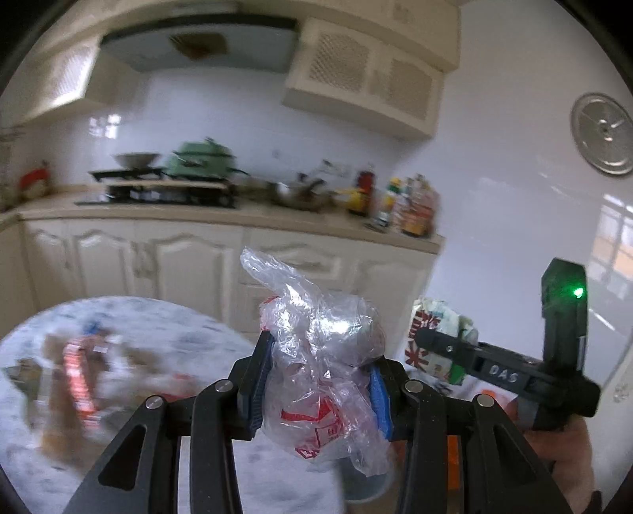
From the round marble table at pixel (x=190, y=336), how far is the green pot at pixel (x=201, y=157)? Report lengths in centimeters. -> 72.6
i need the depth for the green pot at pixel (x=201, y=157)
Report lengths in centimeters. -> 78.3
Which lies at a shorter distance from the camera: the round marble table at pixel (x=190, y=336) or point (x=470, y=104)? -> round marble table at pixel (x=190, y=336)
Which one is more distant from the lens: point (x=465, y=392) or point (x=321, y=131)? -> point (x=321, y=131)
